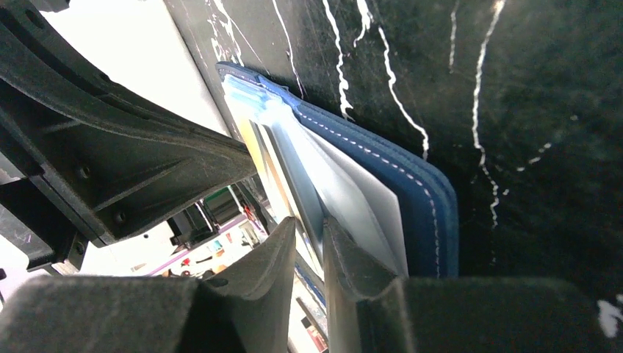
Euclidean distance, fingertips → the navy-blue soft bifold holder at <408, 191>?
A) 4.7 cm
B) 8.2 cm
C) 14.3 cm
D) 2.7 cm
B
